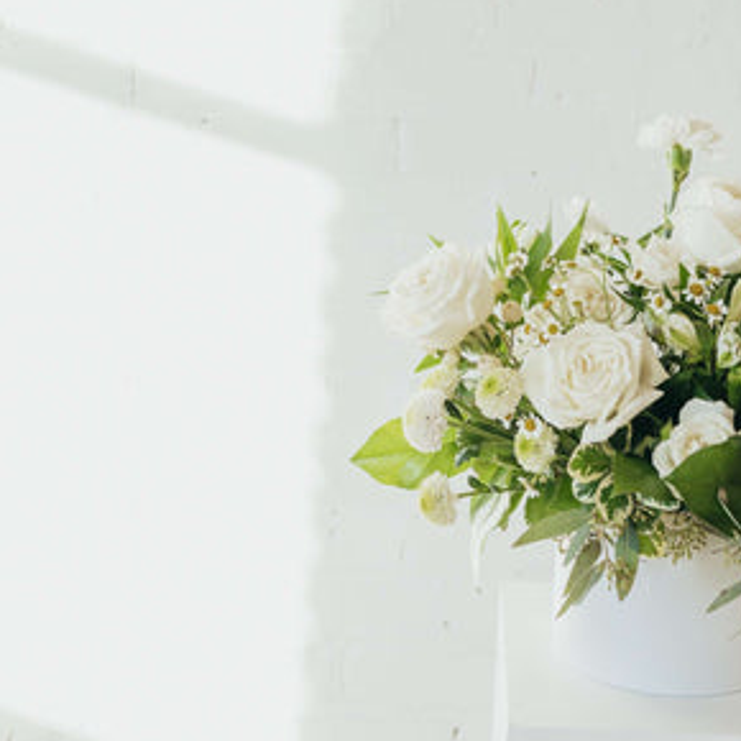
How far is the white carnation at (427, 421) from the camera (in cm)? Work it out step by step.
Edges: (427, 388), (427, 454)
Actual span ≈ 5.8 cm
Span in pixels = 454 - 388 = 66 px
Focal length ≈ 1440 px
Depth = focal length · actual span / span in pixels = 1440 · 5.8 / 66 = 126.5 cm
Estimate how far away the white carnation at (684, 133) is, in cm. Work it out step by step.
Edges: (638, 136), (721, 134)
Actual span ≈ 7.6 cm
Span in pixels = √((721 - 638)² + (136 - 134)²) = 83 px
Depth = focal length · actual span / span in pixels = 1440 · 7.6 / 83 = 131.9 cm
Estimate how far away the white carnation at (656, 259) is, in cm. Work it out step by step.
Edges: (631, 262), (681, 262)
Actual span ≈ 4.4 cm
Span in pixels = 681 - 631 = 50 px
Depth = focal length · actual span / span in pixels = 1440 · 4.4 / 50 = 126.7 cm
